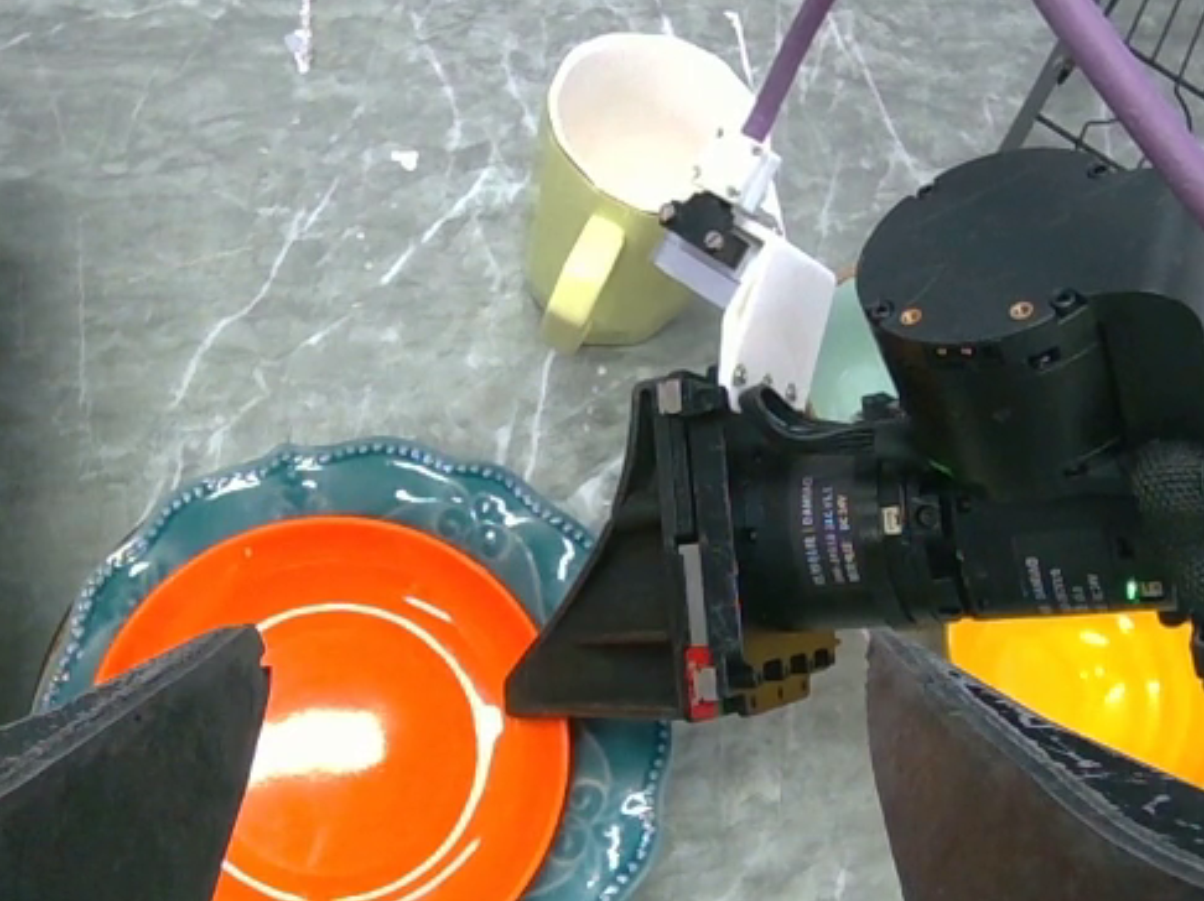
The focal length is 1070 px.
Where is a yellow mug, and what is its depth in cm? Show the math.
Position in the image: (645, 92)
Opposite edges: (569, 350), (667, 38)
Size in the image = sqrt((667 - 569)^2 + (350 - 38)^2) = 327 px
Physical size ≈ 12.4 cm
Distance from the camera = focal length * physical size / size in the image = 1070 * 12.4 / 327 = 40.6 cm
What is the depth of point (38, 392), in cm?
41.5
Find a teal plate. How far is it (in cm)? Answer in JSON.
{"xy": [375, 476], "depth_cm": 38.7}
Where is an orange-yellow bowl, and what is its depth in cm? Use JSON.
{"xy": [1096, 672], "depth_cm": 44.1}
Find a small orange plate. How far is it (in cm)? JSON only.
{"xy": [397, 823], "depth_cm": 35.0}
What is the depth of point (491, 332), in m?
0.469
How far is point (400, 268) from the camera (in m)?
0.470
